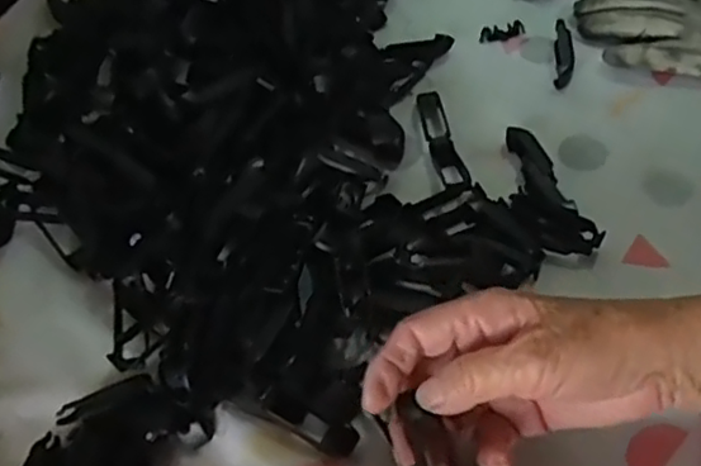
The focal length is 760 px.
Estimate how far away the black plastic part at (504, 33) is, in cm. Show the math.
Edges: (479, 37), (524, 28)
Actual size ≈ 3.5 cm
Size in pixels = √((524 - 479)² + (37 - 28)²) = 46 px
Distance from the camera = focal length × actual size / size in pixels = 760 × 3.5 / 46 = 57.8 cm
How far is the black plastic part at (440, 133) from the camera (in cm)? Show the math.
Edges: (421, 93), (457, 185)
Actual size ≈ 6.7 cm
Size in pixels = √((457 - 421)² + (185 - 93)²) = 99 px
Distance from the camera = focal length × actual size / size in pixels = 760 × 6.7 / 99 = 51.4 cm
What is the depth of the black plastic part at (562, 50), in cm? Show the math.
Edges: (561, 18), (561, 89)
Actual size ≈ 5.2 cm
Size in pixels = 89 - 18 = 71 px
Distance from the camera = focal length × actual size / size in pixels = 760 × 5.2 / 71 = 55.7 cm
